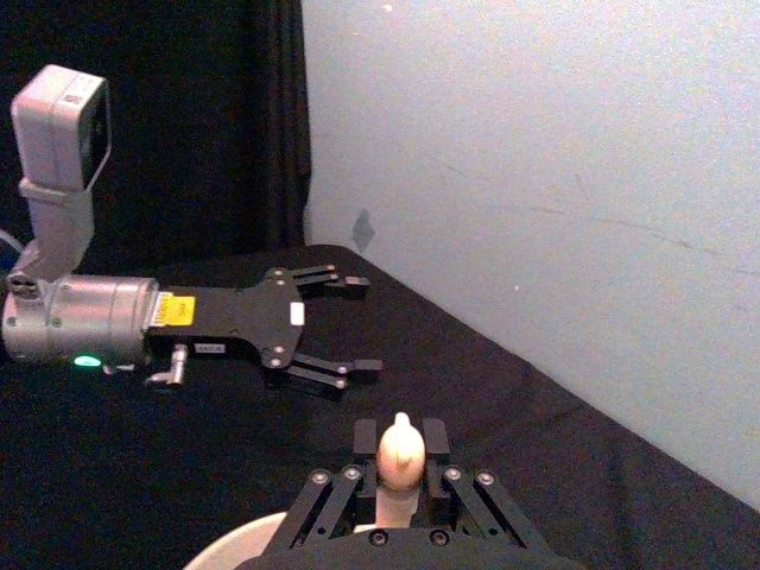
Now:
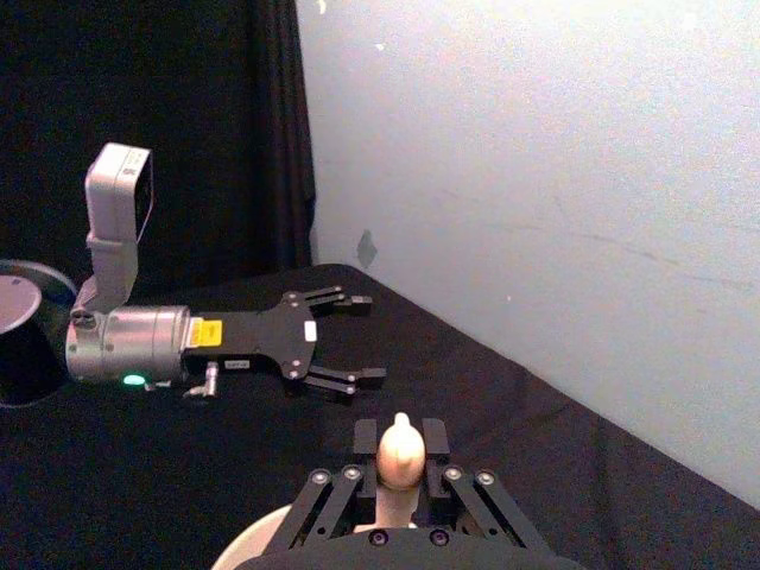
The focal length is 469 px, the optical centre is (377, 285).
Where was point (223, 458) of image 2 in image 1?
[195, 453]
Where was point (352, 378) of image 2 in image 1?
[342, 370]
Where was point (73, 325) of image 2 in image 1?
[12, 294]
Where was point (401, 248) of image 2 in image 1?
[401, 230]
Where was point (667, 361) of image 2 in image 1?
[695, 363]
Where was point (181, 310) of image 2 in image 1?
[146, 283]
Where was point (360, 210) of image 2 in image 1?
[358, 189]
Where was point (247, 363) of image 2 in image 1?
[222, 348]
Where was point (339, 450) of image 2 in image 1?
[325, 448]
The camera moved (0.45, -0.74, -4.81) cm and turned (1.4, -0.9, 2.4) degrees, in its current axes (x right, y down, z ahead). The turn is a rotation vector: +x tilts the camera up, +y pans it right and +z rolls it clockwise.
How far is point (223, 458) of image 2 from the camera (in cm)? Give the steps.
Same point in image 1: (195, 453)
Lens distortion: small
Without the rotation = (195, 453) rotated by (-1.4, 0.9, -2.4) degrees = (209, 472)
Shift in x = 209 - 223 = -14 px
Pixels from centre = 209 - 377 = -168 px
Depth = (focal length * move right - pixels from centre * move ahead) / shift = (469 * 0.45 - (-168) * (-4.81)) / (-14) = (211.05 - 808.08) / (-14) = -597.03 / (-14) = 42.6 cm
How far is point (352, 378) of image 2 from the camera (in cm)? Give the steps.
Same point in image 1: (342, 370)
Lens distortion: small
Without the rotation = (342, 370) rotated by (-1.4, 0.9, -2.4) degrees = (353, 383)
Shift in y = 383 - 378 = 5 px, too small to triangulate
Depth ≈ 34.1 cm
